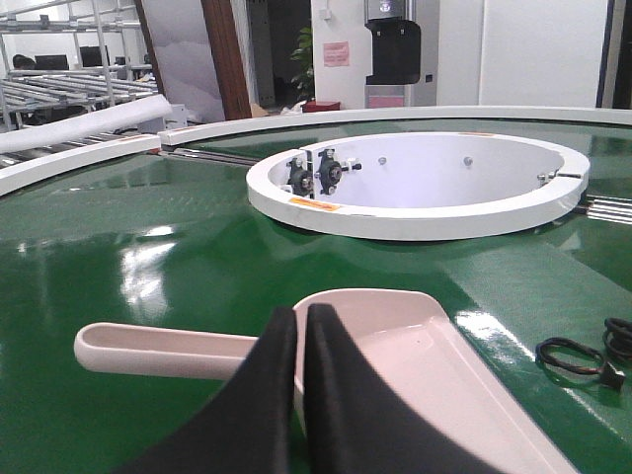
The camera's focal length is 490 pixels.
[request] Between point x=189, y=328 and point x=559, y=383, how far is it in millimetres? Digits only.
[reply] 318
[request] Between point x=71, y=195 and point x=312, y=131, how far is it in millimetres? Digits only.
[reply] 780
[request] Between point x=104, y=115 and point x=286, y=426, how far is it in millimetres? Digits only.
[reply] 1809
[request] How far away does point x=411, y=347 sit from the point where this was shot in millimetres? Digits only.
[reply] 414
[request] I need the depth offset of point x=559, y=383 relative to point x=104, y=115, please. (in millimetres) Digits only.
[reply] -1339
